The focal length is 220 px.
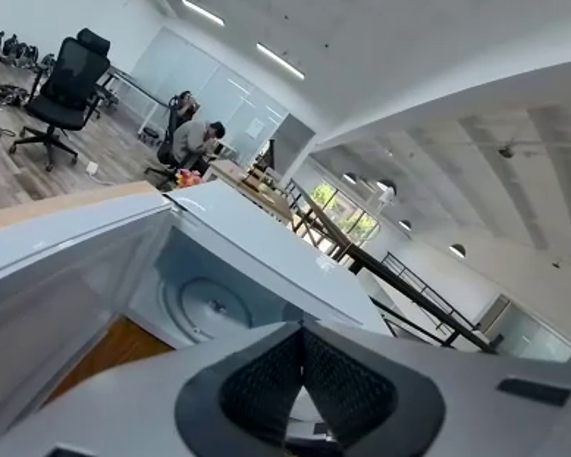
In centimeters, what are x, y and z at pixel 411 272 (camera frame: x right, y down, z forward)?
(335.9, 122.9, 541.9)

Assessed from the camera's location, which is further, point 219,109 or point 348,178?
point 348,178

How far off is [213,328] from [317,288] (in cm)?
23.0

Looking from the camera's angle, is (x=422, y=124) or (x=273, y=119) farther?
(x=273, y=119)

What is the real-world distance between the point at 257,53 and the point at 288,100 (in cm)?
142.2

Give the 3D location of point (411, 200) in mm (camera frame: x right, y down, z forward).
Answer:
(3480, -732, 5554)

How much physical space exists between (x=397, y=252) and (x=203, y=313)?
610.2cm

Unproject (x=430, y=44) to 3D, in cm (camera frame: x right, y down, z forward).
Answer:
(178.1, -223.6, 188.0)

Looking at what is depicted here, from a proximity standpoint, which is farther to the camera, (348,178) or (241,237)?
(348,178)

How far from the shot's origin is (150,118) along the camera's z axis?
3.716 meters

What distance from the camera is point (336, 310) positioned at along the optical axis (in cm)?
32.1

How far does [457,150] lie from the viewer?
314.0 centimetres

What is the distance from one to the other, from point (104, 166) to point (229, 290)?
2.600m

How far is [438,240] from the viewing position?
5267 millimetres

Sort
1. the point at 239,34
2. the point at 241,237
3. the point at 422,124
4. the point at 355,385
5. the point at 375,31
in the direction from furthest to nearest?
1. the point at 239,34
2. the point at 375,31
3. the point at 422,124
4. the point at 241,237
5. the point at 355,385

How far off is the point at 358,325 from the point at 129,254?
332mm

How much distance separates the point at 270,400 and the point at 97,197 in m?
0.699

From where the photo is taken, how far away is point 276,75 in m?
4.634

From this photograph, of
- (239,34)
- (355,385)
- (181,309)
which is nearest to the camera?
(355,385)

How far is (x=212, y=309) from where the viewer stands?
456 millimetres

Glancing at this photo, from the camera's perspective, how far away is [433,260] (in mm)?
5379

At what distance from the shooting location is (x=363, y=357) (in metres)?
0.071

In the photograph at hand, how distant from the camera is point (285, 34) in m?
3.670
